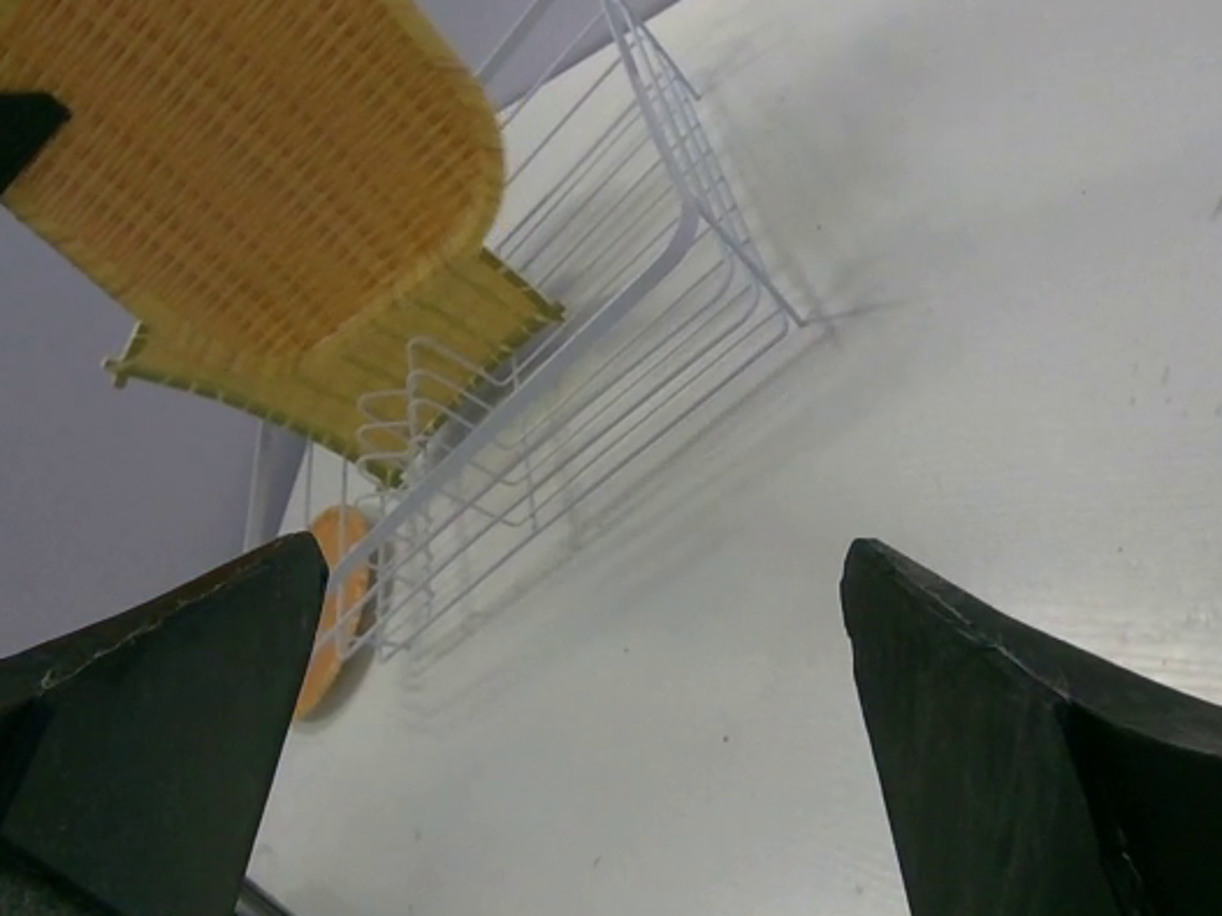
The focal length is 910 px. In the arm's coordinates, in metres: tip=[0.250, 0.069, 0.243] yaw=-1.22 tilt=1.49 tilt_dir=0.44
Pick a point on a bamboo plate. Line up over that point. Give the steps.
Bamboo plate: pixel (258, 121)
Where the gripper would land: (1139, 779)
Gap right in the image ≈ -0.189 m
Gap up in the image ≈ 0.263 m
Image right, in the arm's axes = (cos(yaw), sin(yaw)) = (cos(-1.22), sin(-1.22)) = (0.344, -0.939)
Image up, in the arm's axes = (-sin(yaw), cos(yaw)) = (0.939, 0.344)
Move = gap right · image right + gap up · image up = -0.189 · (0.344, -0.939) + 0.263 · (0.939, 0.344) = (0.182, 0.268) m
Goal = tip + move = (0.250, 0.069) + (0.182, 0.268) = (0.432, 0.337) m
Length of the move = √(0.182² + 0.268²) = 0.324 m
Lined up already (within 0.02 m)? 0.324 ≥ 0.02, so no
